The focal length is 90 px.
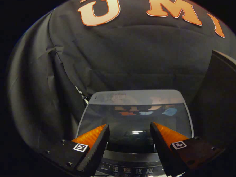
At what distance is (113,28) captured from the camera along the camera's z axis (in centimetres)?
38.1

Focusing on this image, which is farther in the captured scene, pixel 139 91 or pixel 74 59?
pixel 74 59

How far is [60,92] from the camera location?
22.25 inches

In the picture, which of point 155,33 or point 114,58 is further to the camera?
point 114,58

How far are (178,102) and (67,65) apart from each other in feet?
2.364

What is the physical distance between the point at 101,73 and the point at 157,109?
20.43 inches

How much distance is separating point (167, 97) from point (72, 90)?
0.691 metres

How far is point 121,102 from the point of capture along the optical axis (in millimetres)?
293

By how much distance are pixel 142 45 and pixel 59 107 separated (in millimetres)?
769

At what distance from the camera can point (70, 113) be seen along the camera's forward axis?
0.648 metres

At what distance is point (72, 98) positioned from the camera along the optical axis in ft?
2.227

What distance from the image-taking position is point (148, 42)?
1.295 feet

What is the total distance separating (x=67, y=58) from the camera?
0.521m

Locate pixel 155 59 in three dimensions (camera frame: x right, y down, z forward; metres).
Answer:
(0.224, -0.210, 0.456)

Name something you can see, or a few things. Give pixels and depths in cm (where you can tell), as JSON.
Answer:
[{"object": "dark panel", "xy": [224, 98]}, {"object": "top-loading washing machine", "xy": [94, 98], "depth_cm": 33.6}]

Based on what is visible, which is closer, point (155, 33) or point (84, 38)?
point (155, 33)

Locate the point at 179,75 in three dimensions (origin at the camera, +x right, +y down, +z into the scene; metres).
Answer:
(0.418, -0.109, 0.470)

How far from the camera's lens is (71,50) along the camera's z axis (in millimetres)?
511
